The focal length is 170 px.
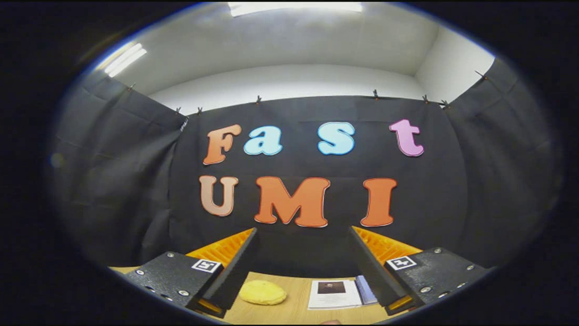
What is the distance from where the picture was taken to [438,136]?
73.7cm

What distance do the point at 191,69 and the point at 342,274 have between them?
3.04 metres

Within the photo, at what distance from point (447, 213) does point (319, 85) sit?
1.94m

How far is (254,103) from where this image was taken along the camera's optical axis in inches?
39.97

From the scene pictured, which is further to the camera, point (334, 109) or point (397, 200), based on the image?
point (334, 109)

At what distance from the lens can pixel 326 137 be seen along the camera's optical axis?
2.773ft

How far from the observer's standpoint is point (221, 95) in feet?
6.29

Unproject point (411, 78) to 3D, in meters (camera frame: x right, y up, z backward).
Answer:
(1.820, 1.536, -1.838)

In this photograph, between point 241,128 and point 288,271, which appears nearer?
point 288,271

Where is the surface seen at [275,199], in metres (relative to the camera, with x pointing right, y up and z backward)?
(-0.069, -0.198, -0.798)

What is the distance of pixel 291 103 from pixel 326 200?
0.65 metres

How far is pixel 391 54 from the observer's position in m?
1.57

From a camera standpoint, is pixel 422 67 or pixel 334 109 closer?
pixel 334 109

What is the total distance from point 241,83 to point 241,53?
499mm

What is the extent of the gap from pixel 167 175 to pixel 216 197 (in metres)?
0.46

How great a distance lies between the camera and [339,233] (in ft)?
2.28

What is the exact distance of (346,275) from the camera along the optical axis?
622 mm

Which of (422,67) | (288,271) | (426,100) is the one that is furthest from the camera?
(422,67)

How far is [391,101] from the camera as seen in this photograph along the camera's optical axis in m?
0.86

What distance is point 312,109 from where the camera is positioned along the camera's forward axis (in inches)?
36.15

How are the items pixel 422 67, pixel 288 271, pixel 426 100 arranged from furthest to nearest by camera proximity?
pixel 422 67 > pixel 426 100 > pixel 288 271

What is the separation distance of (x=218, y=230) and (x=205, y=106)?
175.4 centimetres

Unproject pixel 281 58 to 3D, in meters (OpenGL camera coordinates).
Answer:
(-0.139, 1.606, -1.925)
